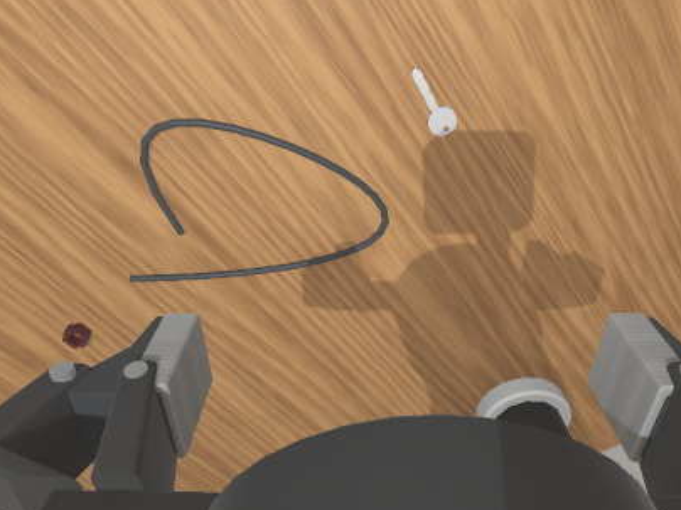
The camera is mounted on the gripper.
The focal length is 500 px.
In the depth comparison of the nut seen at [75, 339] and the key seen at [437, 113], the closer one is the key.
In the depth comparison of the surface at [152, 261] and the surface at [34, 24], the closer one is the surface at [34, 24].
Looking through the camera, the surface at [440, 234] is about 40.4 centimeters away.
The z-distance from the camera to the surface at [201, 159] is 36.9 centimeters.
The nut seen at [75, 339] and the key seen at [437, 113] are 36.1 centimeters apart.
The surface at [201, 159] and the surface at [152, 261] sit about 10.1 centimeters from each other.
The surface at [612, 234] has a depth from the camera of 40.8 centimeters.
